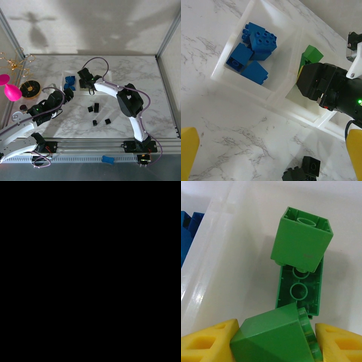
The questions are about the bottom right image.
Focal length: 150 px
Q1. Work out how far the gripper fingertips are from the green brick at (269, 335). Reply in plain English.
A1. The gap from the gripper tips to the green brick at (269, 335) is around 0.023 m.

